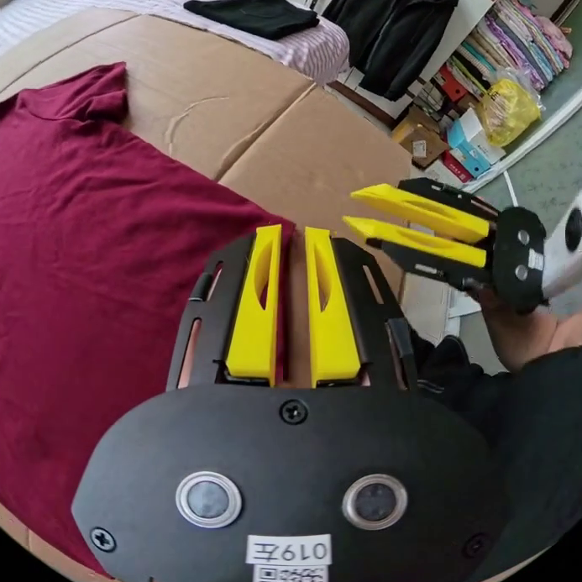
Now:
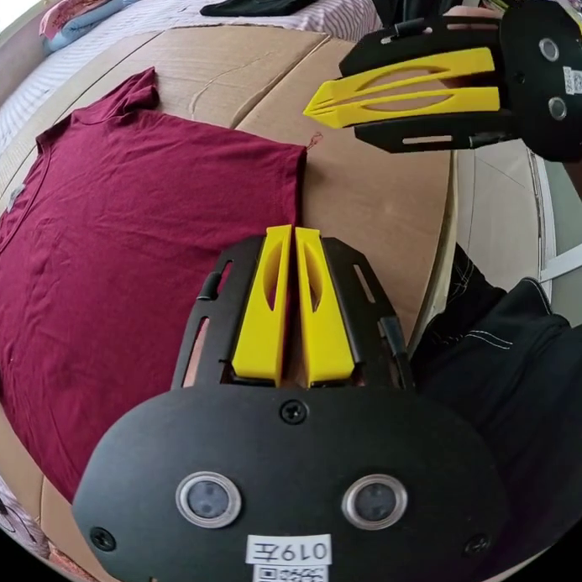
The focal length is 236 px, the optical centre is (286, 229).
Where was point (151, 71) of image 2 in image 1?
[122, 68]
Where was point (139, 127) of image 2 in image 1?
[103, 144]
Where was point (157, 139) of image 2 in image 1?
[126, 170]
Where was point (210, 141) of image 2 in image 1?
[192, 192]
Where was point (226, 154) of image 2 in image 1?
[212, 216]
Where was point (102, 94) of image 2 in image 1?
[58, 77]
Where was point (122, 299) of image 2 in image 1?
[98, 373]
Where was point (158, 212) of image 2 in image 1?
[133, 274]
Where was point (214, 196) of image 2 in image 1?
[201, 266]
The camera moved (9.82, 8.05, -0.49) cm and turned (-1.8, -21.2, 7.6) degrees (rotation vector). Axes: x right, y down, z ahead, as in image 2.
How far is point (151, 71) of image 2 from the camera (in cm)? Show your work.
In image 1: (122, 68)
Lens distortion: too large to triangulate
Depth by eye ≈ 43.0 cm
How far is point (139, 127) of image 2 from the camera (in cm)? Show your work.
In image 1: (103, 144)
Lens distortion: too large to triangulate
Depth by eye ≈ 36.4 cm
